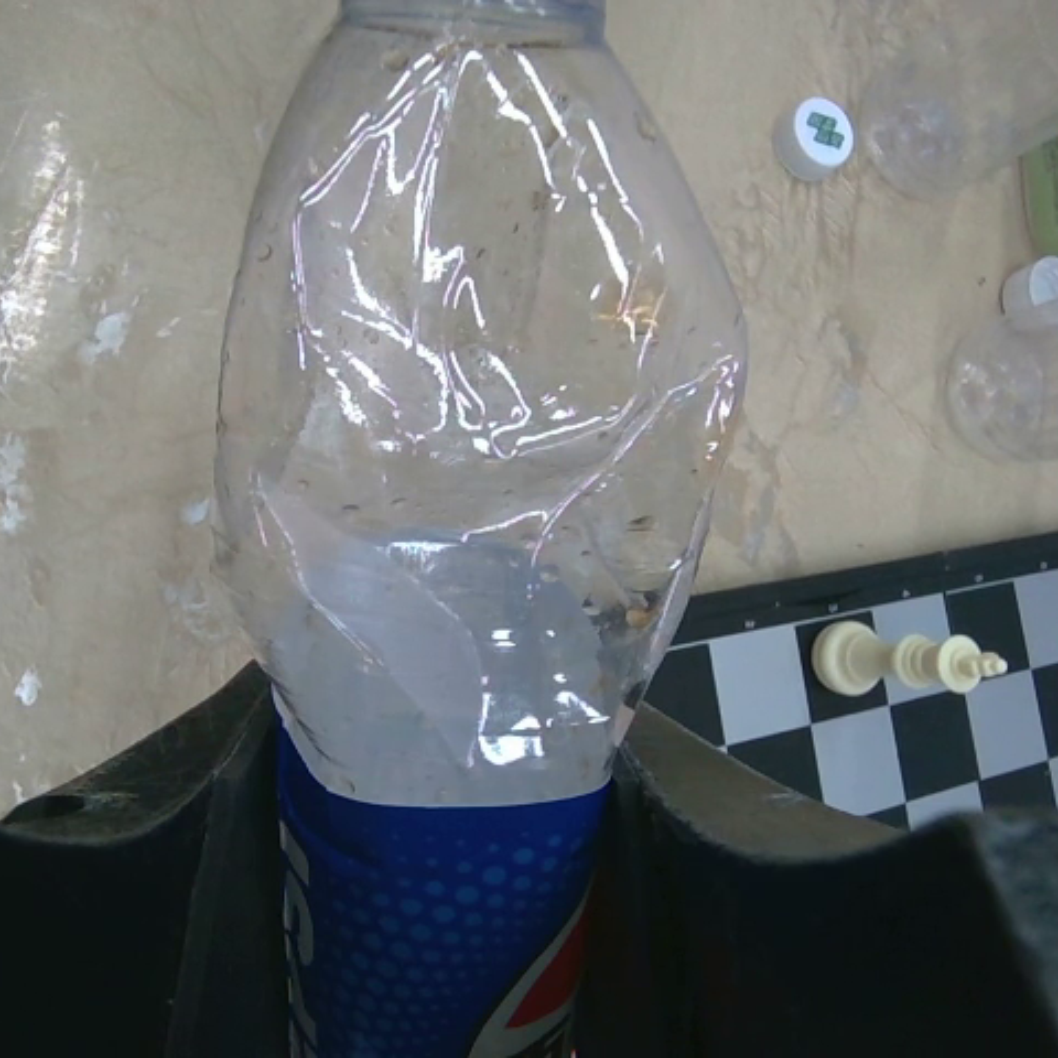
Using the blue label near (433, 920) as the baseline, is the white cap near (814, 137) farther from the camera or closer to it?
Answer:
farther
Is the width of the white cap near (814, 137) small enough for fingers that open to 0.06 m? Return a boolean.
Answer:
true
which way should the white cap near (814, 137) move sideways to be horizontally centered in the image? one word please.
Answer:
left
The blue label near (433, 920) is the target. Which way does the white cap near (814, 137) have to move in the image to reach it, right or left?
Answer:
left
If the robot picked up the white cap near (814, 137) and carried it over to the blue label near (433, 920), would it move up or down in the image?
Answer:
down
